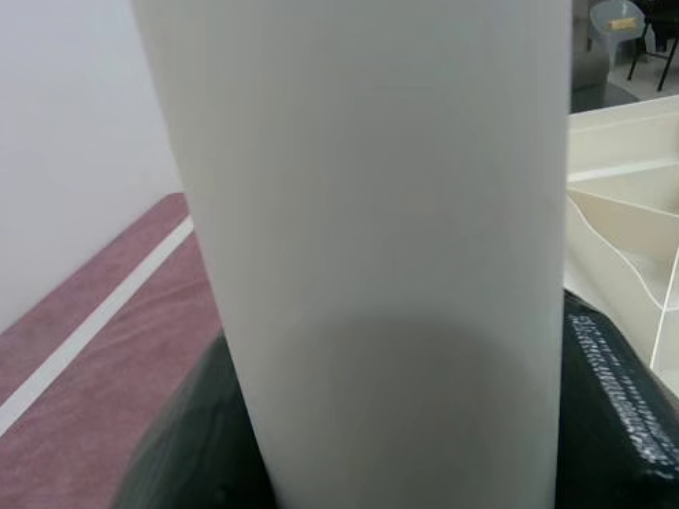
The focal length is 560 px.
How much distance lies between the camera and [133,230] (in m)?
0.58

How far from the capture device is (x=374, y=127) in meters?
0.05

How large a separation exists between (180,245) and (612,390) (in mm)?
592

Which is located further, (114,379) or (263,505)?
(114,379)

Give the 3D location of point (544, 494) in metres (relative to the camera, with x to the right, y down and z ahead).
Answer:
(0.022, 0.026, 0.060)

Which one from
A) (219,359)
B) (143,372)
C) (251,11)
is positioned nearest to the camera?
(251,11)

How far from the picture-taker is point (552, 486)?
0.201ft

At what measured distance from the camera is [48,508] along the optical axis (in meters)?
0.29

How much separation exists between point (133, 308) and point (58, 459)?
0.610 feet

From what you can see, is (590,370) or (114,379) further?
(114,379)

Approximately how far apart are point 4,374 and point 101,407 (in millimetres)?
84

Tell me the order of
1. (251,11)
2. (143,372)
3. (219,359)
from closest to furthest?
(251,11)
(219,359)
(143,372)

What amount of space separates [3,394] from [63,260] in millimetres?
134

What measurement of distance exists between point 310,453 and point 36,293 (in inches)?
17.97

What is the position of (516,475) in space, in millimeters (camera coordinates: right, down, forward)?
(18, 23, 57)

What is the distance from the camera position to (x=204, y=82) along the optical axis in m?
0.05

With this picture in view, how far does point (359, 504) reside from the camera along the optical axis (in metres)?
0.06

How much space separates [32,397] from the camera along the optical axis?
0.39 metres

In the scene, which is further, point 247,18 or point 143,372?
point 143,372

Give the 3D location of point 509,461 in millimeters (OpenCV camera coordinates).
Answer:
(17, 21, 56)

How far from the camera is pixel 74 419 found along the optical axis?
0.36 metres

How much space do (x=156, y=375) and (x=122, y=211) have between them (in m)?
0.24

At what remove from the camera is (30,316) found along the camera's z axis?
1.452 feet
